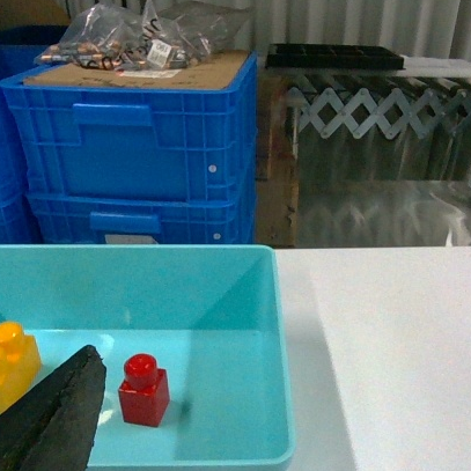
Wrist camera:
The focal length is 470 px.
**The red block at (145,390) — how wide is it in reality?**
1.6 inches

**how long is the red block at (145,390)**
2.3 inches

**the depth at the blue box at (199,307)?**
18.8 inches

